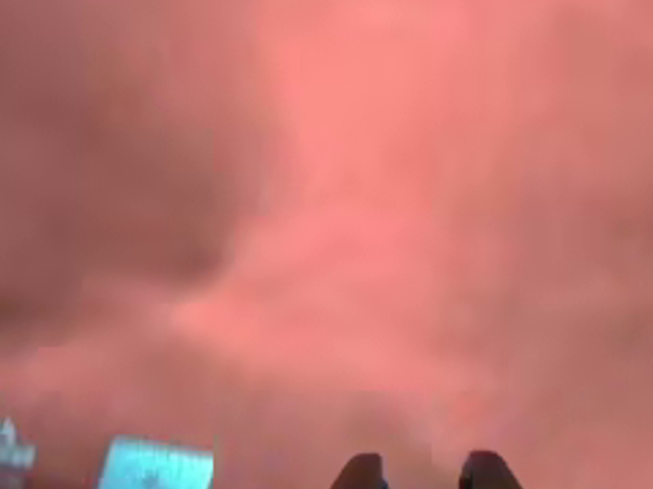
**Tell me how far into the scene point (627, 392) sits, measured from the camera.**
Close to 14.6 centimeters.

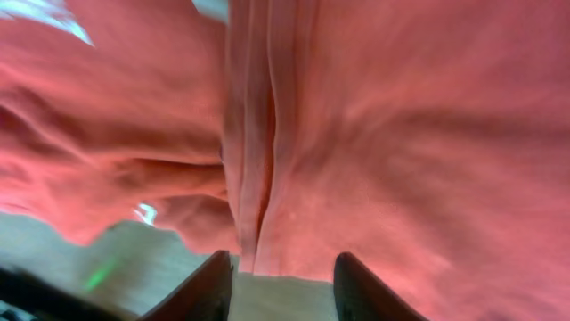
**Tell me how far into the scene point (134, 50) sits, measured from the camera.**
Close to 14.1 centimeters.

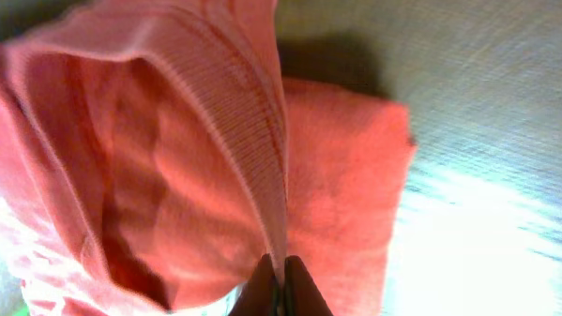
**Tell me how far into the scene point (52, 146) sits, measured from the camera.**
Close to 13.7 centimeters.

